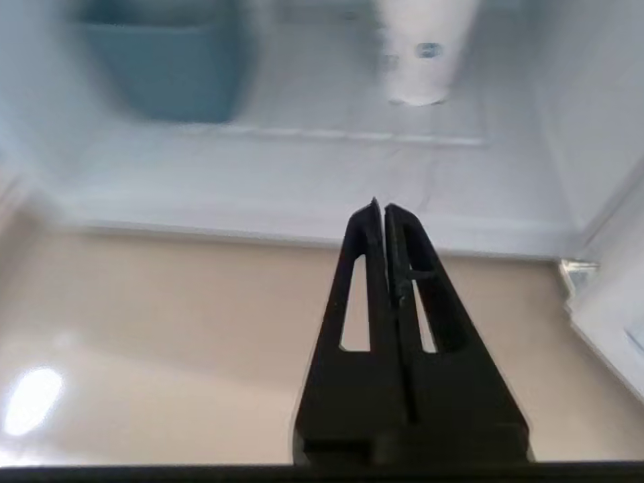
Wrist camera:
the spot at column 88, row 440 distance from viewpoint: 267 mm
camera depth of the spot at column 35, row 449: 269 mm
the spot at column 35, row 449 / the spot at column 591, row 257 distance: 339 mm
